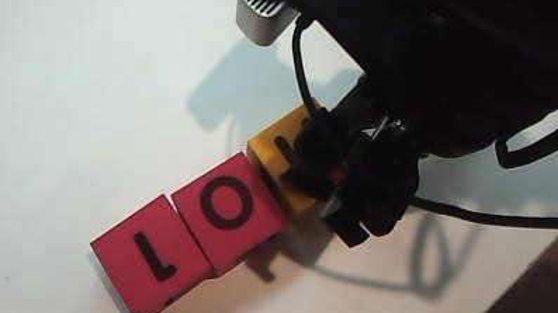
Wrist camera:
Quick one: is the red block near (228, 208) under 2.6 centimeters wide? Return JSON.
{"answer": false}
In this picture, how far from the camera is the red block near (228, 208)? Measure in centimeters. Return JSON.
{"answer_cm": 37.5}
Length of the straight line joining the red block near (228, 208) and the H-topped yellow block near (263, 149)? Measure in centimeters. Return JSON.
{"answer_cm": 4.1}
Tell me the distance from the viewpoint to the H-topped yellow block near (263, 149). Measure in centimeters. Return JSON.
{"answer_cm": 37.3}
